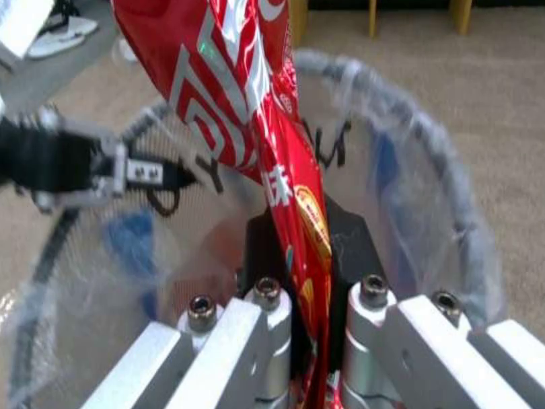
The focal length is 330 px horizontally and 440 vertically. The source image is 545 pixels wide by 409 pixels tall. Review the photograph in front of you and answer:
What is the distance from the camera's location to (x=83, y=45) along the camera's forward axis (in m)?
1.673

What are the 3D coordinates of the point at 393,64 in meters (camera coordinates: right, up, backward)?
(0.440, 0.382, -1.193)

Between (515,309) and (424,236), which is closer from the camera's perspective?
(424,236)

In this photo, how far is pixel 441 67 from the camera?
3.732 feet

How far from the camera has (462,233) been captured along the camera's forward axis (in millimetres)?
149

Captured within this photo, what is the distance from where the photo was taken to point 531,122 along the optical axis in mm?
899

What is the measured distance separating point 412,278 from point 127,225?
0.193 metres

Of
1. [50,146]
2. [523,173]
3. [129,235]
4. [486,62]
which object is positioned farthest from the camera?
[486,62]

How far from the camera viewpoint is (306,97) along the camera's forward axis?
0.221 m

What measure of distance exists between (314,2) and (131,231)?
4.965ft

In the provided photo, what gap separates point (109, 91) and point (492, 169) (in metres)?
1.320

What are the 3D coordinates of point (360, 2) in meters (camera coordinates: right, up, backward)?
(0.395, 0.683, -1.483)

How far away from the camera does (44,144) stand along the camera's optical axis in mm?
167

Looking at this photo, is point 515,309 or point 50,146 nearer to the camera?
point 50,146

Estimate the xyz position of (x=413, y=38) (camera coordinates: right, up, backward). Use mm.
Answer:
(558, 495, -1303)

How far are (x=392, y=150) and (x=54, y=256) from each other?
0.681 ft

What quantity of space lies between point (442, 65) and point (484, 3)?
1.458 ft

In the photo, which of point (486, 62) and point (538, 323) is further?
point (486, 62)

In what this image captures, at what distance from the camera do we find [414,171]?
183 mm

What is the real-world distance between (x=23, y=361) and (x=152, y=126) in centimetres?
13.2

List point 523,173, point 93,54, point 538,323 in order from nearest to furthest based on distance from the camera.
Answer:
1. point 538,323
2. point 523,173
3. point 93,54

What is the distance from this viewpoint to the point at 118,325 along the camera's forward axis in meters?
0.219

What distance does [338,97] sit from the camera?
0.686ft
